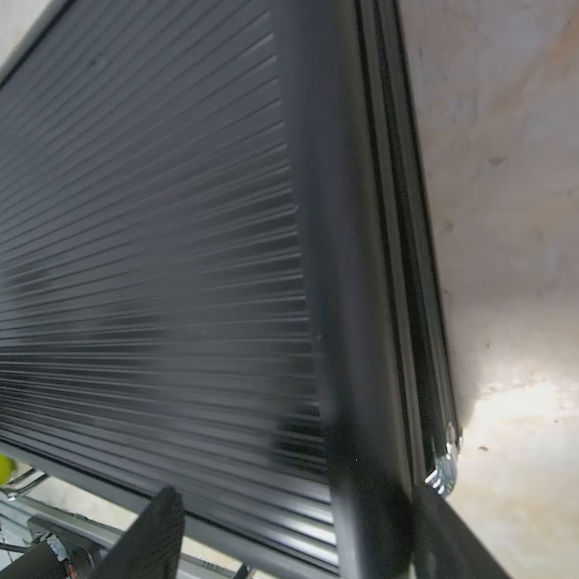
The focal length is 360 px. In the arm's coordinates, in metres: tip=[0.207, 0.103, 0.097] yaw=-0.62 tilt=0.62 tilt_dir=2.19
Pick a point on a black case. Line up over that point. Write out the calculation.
Black case: at (149, 223)
Spot straight below the gripper: (300, 494)
Gap right in the image ≈ -0.072 m
Gap up in the image ≈ 0.061 m
Image right, in the arm's axes = (cos(yaw), sin(yaw)) = (cos(-0.62), sin(-0.62)) = (0.814, -0.581)
Image up, in the arm's axes = (-sin(yaw), cos(yaw)) = (0.581, 0.814)
Move = gap right × image right + gap up × image up = -0.072 × (0.814, -0.581) + 0.061 × (0.581, 0.814) = (-0.023, 0.091) m
Goal = tip + move = (0.207, 0.103) + (-0.023, 0.091) = (0.184, 0.194) m
Length of the move = √((-0.023)² + 0.091²) = 0.094 m
Lined up before the move (within 0.02 m)? 0.094 ≥ 0.02, so no
